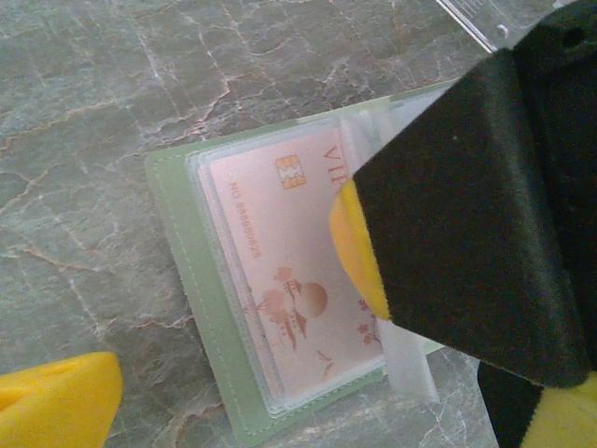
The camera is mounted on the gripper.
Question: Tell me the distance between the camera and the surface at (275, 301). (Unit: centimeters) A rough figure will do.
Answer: 13 centimetres

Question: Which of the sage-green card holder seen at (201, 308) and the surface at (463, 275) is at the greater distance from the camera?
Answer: the sage-green card holder seen at (201, 308)

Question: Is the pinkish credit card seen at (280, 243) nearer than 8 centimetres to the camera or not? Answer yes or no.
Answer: no

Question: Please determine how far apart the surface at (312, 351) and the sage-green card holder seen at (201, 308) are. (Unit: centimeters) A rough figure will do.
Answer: 4 centimetres

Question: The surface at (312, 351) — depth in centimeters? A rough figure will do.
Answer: 13 centimetres

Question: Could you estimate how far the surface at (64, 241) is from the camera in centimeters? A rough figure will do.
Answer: 12 centimetres

